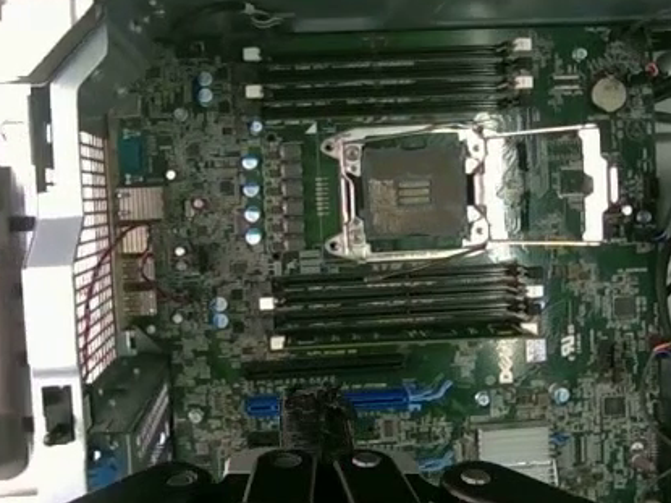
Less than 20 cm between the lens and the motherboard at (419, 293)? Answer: No
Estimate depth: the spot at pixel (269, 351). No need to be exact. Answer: 36 cm
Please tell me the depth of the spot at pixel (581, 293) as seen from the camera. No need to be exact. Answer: 38 cm
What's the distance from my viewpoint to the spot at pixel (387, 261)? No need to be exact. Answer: 36 cm
